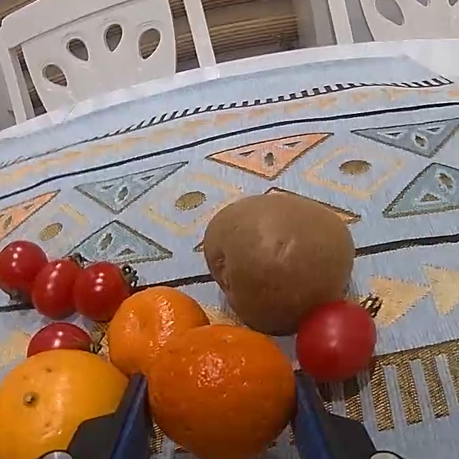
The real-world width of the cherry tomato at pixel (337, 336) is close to 2.8 cm.
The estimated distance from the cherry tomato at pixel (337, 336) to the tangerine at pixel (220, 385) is 5.3 cm.
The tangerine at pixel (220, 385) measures 4.0 cm across.
